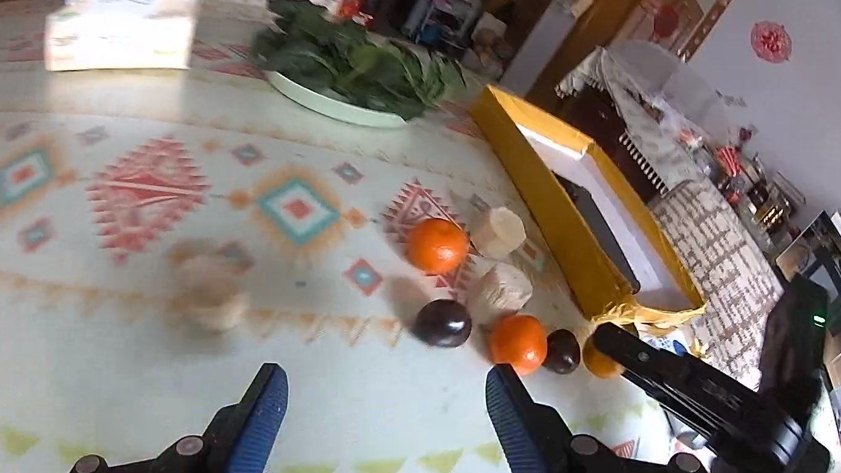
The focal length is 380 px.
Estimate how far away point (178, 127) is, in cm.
21.6
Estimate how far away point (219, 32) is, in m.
0.334
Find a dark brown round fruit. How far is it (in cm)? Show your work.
Position in the image: (441, 321)
Edge pixels: (417, 314), (470, 332)
Apparent size = √((470 - 417)² + (332 - 314)²) = 56 px
Physical size ≈ 2.8 cm
Depth = focal length · physical size / apparent size = 380 · 2.8 / 56 = 19.0 cm
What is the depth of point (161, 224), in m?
0.169
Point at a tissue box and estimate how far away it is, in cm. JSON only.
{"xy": [131, 43], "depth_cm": 21.4}
